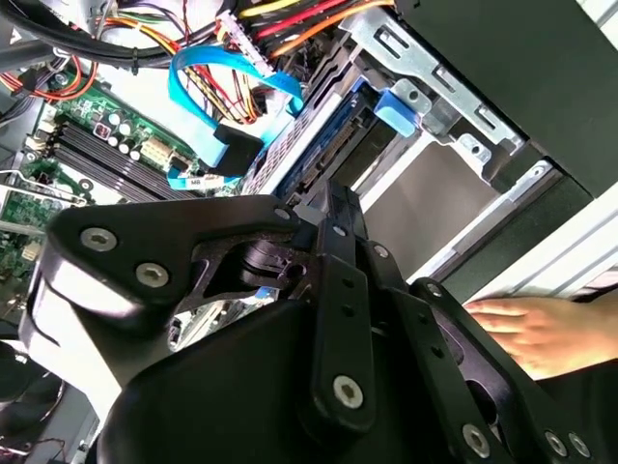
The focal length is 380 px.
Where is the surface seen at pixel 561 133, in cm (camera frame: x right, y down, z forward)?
(9.2, -3.5, 13.8)

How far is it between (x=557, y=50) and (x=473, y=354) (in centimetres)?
10.1

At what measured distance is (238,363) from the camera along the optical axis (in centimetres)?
6.8

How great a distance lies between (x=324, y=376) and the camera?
65 mm

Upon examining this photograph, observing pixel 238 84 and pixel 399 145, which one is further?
pixel 238 84

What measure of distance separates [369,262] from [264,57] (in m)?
0.073

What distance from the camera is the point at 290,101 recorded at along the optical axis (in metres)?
0.211

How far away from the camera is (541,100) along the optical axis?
0.131 meters

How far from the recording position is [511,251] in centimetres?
16.4

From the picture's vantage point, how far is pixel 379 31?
0.123 meters

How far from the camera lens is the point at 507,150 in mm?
150

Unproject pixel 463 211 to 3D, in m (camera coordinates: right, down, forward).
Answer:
(0.080, -0.010, 0.196)

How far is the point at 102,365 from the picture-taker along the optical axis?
65mm

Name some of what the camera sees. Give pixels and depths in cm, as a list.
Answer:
- disk [334,144]: 16.1 cm

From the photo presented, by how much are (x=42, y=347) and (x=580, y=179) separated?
0.180 metres

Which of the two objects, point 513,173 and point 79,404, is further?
point 79,404

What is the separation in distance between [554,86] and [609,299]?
1.279 feet
